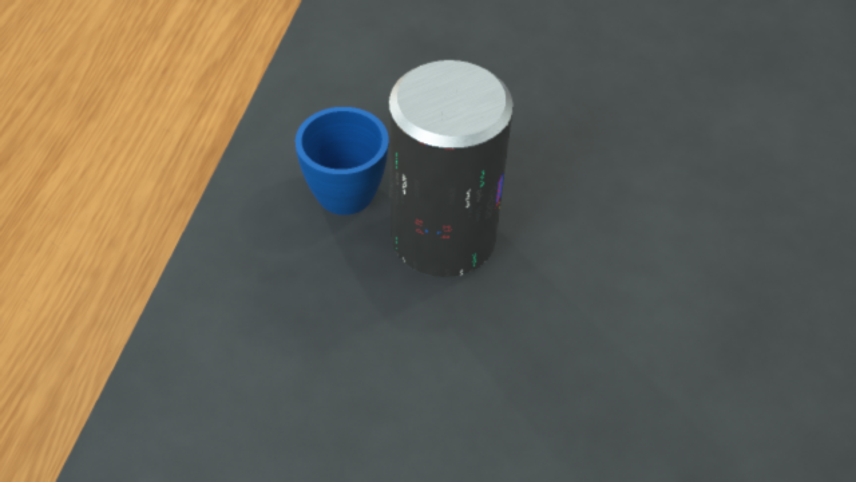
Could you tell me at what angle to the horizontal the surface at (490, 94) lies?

0 deg

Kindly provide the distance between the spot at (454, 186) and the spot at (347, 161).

13 cm

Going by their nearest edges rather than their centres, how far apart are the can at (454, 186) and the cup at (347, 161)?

1 cm

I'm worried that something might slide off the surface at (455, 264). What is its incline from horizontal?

90 deg

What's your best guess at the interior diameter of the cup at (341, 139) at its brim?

5 cm

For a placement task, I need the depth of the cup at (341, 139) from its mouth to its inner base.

4 cm

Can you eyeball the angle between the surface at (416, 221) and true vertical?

0 deg

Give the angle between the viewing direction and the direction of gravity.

38 deg

